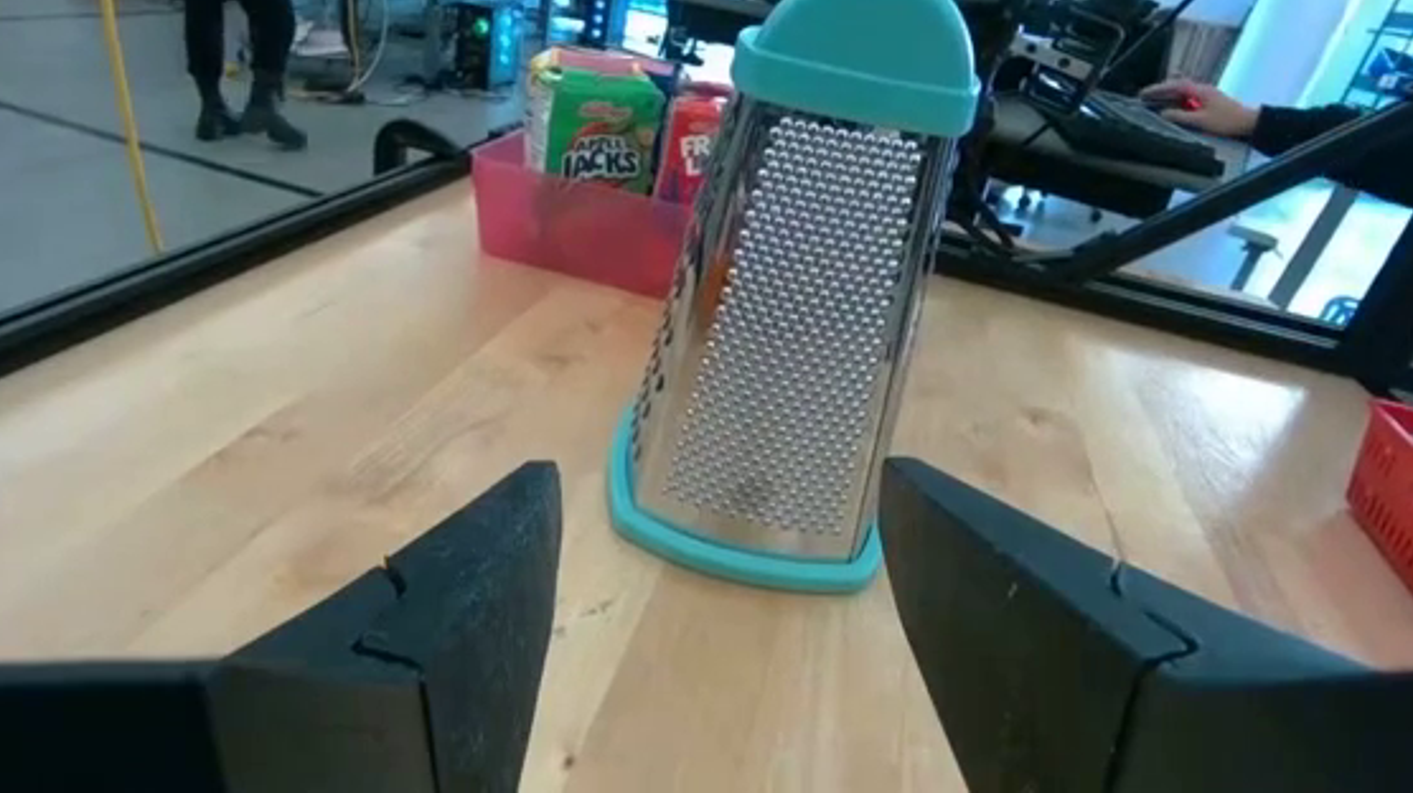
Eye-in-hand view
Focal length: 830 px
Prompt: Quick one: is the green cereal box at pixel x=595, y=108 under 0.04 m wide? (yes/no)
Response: No

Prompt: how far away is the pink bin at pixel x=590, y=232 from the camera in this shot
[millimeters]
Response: 543 mm

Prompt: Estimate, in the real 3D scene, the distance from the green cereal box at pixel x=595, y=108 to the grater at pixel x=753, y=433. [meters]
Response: 0.304 m

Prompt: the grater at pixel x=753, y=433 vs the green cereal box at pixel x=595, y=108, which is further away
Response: The green cereal box

